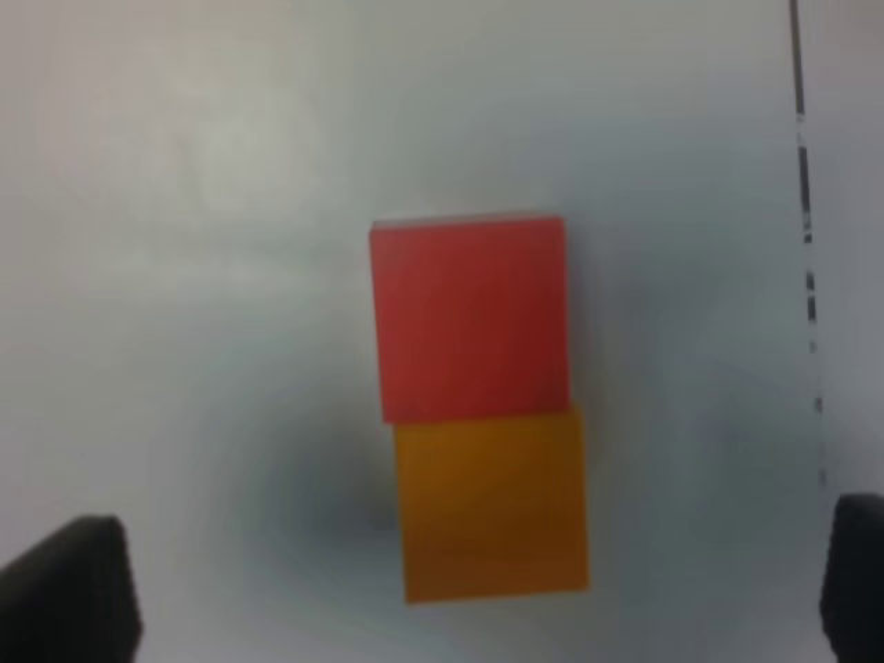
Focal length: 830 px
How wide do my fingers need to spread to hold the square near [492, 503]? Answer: 3.9 centimetres.
